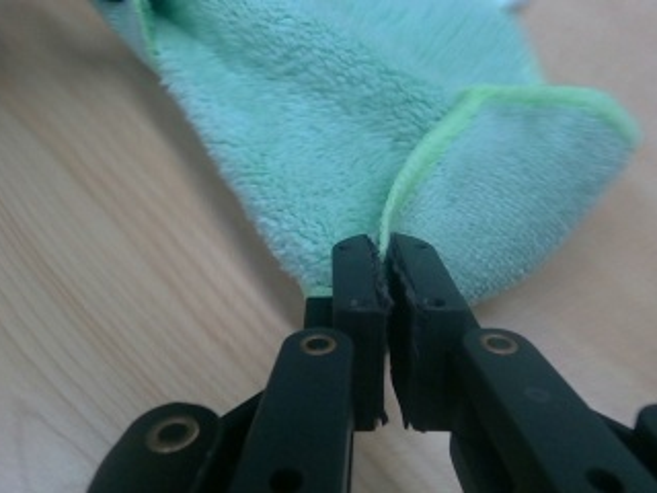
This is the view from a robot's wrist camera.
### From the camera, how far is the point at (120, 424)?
approximately 133 millimeters

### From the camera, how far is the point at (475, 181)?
approximately 113 millimeters

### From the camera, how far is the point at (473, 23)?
approximately 190 millimeters

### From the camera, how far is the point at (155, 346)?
approximately 143 millimeters

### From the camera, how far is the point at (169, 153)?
approximately 178 millimeters

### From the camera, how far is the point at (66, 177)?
approximately 176 millimeters

